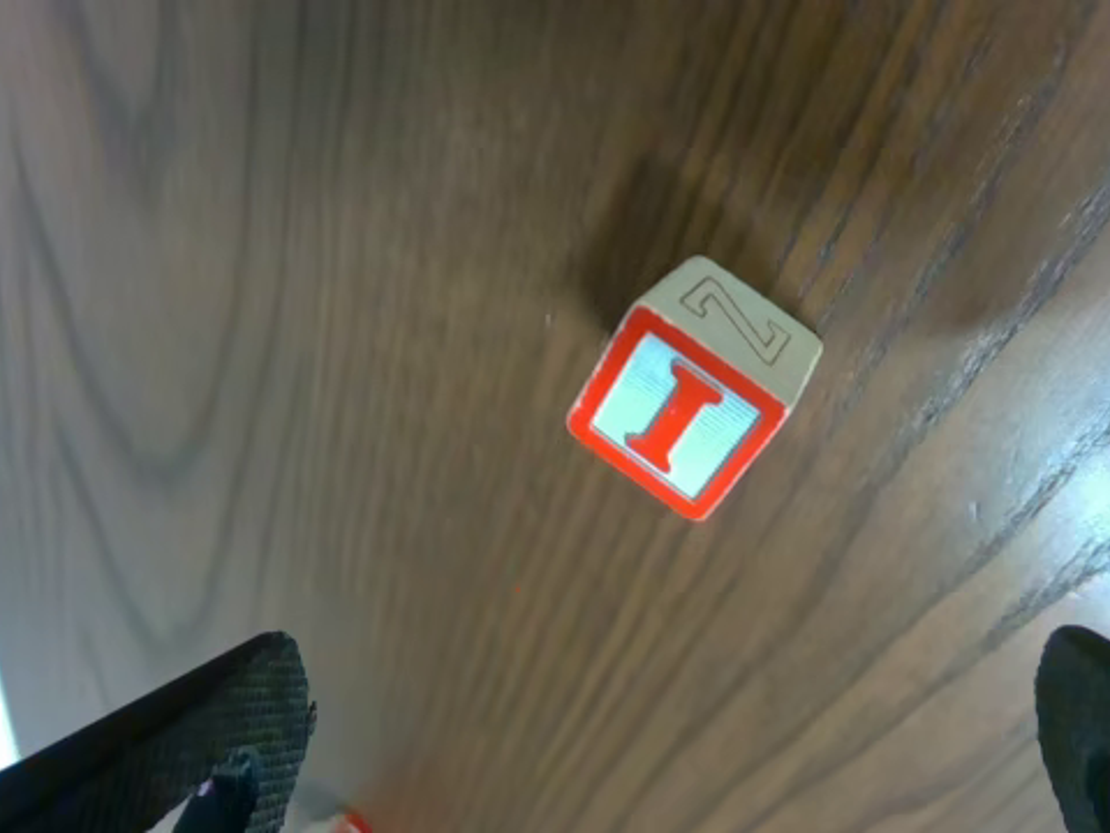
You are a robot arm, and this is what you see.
Seen from the camera, the numbered block at pixel x=697, y=382 lies at a depth of 0.116 m.
A grasp on the numbered block at pixel x=697, y=382 requires a jaw opening of about 0.029 m.
